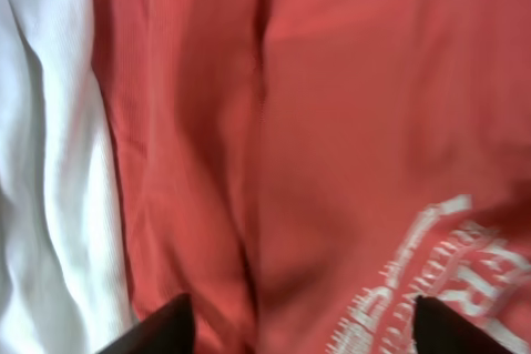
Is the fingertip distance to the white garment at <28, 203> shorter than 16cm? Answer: yes
